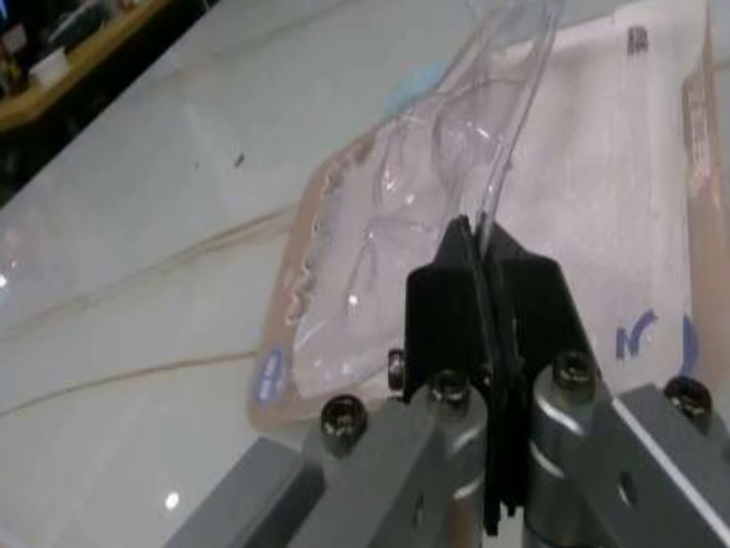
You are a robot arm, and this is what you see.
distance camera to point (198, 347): 0.296 m
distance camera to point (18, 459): 0.318 m
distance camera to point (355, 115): 0.380 m
